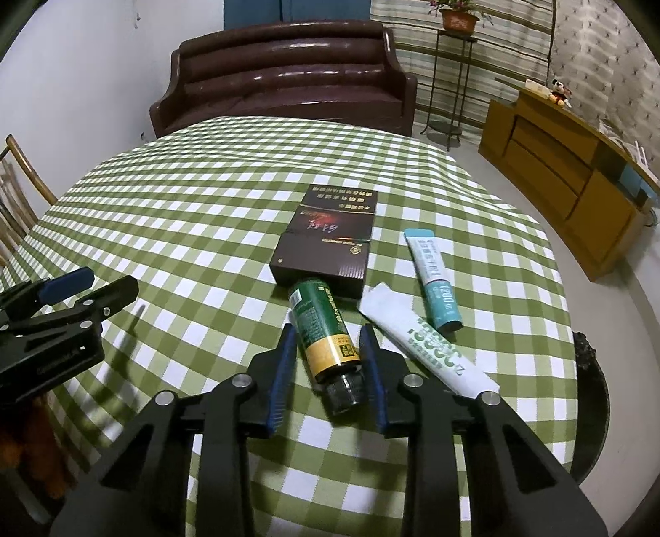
The range from the camera to the surface at x=409, y=84 is 130.8 centimetres.
The surface at x=174, y=263 appears at a camera distance of 17.0 centimetres.
The real-world distance between the surface at x=141, y=323 and the surface at x=312, y=113 is approximately 161.3 centimetres.
Of the surface at x=346, y=264 and the surface at x=312, y=113, the camera is farther from the surface at x=312, y=113.
The estimated depth of the surface at x=240, y=297 from the camera is 15.0 centimetres.
The surface at x=472, y=126 appears at a camera distance of 160.3 centimetres.
The surface at x=141, y=323 is at a depth of 13.6 centimetres.
